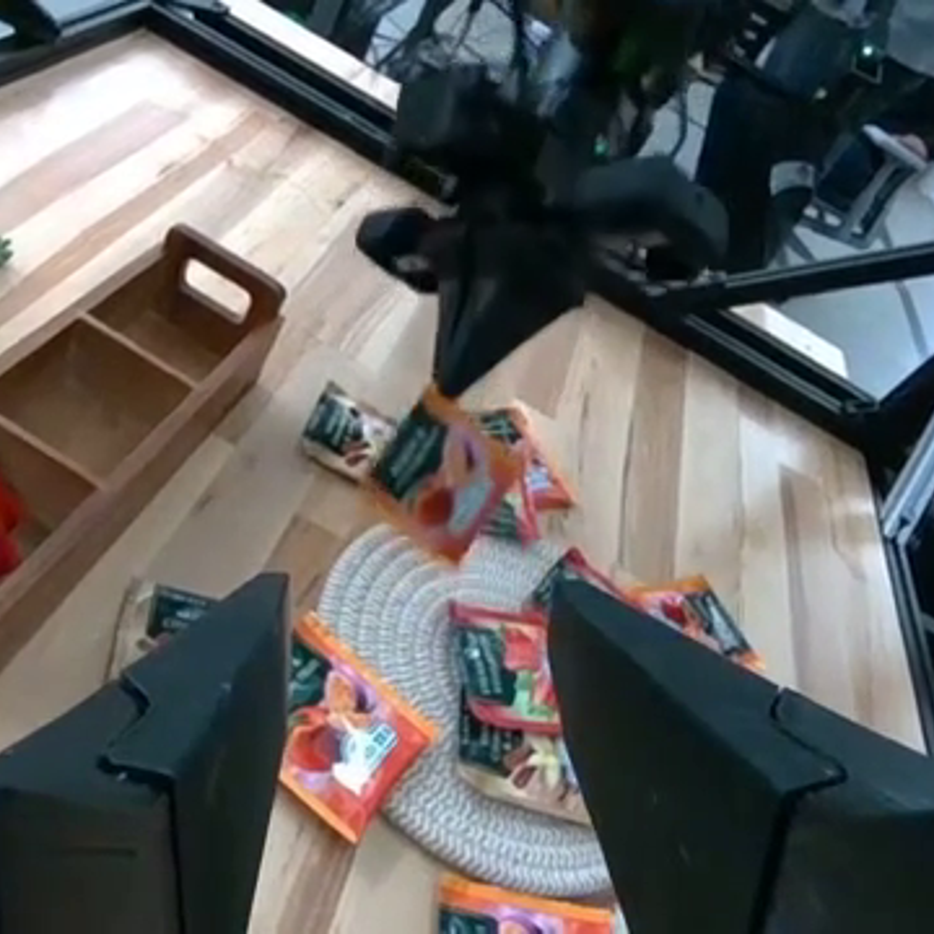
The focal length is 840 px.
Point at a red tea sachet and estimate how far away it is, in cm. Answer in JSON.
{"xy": [502, 662], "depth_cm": 39.6}
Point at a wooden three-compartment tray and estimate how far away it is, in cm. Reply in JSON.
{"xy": [99, 403], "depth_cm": 40.8}
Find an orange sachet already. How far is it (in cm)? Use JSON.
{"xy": [359, 735], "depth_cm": 34.6}
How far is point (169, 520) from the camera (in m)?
0.394
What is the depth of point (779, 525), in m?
0.605
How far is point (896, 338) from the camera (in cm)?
312.3
